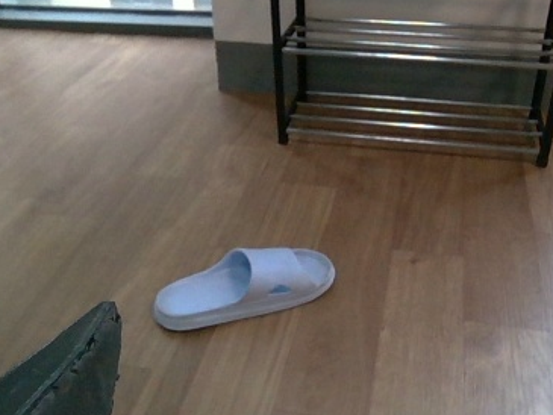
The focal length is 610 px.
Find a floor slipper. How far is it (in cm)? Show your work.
Location: (255, 282)
Endpoints: (155, 302), (332, 264)
Size in the image = sqrt((332 - 155)^2 + (302 - 264)^2) = 181 px
True size: about 24.6 cm
Depth = focal length * true size / size in the image = 610 * 24.6 / 181 = 82.9 cm
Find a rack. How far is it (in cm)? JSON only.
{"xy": [387, 120], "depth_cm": 128.2}
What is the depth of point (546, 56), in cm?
119.2
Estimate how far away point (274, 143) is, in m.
1.208
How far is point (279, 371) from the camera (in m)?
0.729
